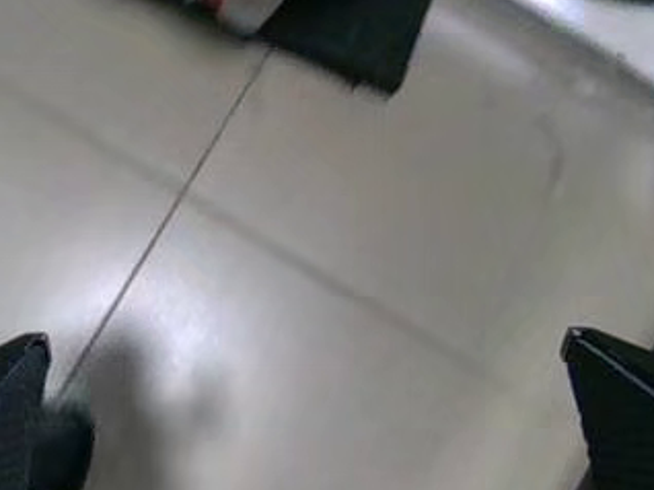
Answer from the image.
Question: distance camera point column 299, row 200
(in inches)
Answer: 28.4 in

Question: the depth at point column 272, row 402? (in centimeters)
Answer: 69.6 cm

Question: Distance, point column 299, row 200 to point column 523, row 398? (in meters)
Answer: 0.256 m

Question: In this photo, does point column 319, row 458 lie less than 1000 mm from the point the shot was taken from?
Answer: yep

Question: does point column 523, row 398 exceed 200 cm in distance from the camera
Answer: nope

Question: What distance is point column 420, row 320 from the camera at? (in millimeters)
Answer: 733 mm

